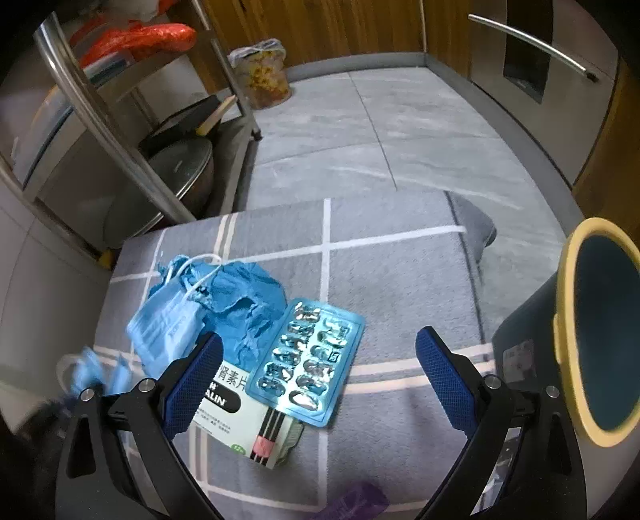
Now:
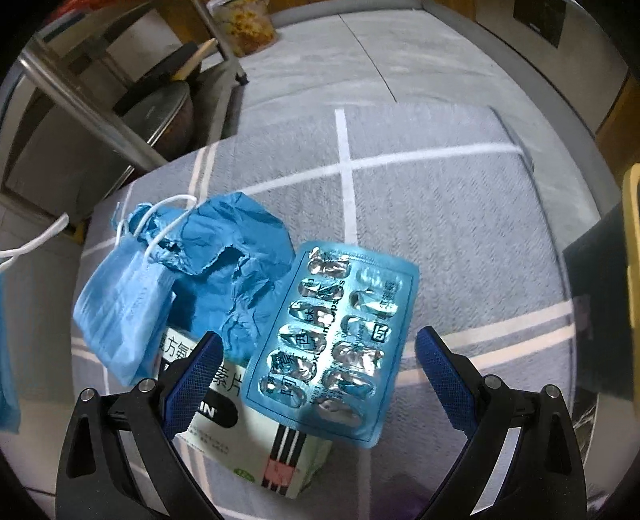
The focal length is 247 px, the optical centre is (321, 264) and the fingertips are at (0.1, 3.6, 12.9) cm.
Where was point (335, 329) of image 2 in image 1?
[307, 352]
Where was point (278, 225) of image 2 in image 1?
[278, 286]
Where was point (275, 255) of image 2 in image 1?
[274, 305]
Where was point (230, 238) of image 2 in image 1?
[246, 291]
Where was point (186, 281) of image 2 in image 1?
[211, 316]
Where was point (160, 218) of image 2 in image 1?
[195, 269]
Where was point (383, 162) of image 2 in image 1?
[352, 245]
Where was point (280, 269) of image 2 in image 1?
[276, 314]
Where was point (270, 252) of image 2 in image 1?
[271, 303]
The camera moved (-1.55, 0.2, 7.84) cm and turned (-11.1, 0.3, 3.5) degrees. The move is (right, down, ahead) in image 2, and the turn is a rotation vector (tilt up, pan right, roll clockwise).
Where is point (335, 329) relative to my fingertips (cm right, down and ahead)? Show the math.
Match in image 1: (307, 352)
Lens distortion: too large to triangulate
Estimated depth ≈ 10.9 cm
Right of the camera = (x - centre x) · depth / focal length = (335 - 321) · 10.9 / 247 = 0.6 cm
Down from the camera = (y - centre y) · depth / focal length = (329 - 264) · 10.9 / 247 = 2.9 cm
Offset = (right, down, depth) - fingertips = (0.6, 2.9, 10.9) - (0.1, 3.6, 12.9) = (0.5, -0.7, -2.0) cm
Between the fingers? maybe
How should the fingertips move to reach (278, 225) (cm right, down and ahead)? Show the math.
Match in image 1: (278, 286)
Lens distortion: small
Corrected for the turn = (278, 286) rotated by (11.1, -0.3, -3.5) degrees = (277, 241)
Disparity in y = 241 - 225 = 16 px
Pixels from centre = 241 - 264 = -23 px
Depth = (focal length · move down - pixels from centre · move ahead) / disparity = (247 · 0.2 - (-23) · 7.84) / 16 = (49.4 - (-180.32)) / 16 = 229.72 / 16 = 14.4 cm
Right of the camera = (x - centre x) · depth / focal length = (278 - 321) · 14.4 / 247 = -2.5 cm
Down from the camera = (y - centre y) · depth / focal length = (225 - 264) · 14.4 / 247 = -2.3 cm
Offset = (right, down, depth) - fingertips = (-2.5, -2.3, 14.4) - (0.1, 3.6, 12.9) = (-2.6, -5.9, 1.5) cm
Between the fingers? no
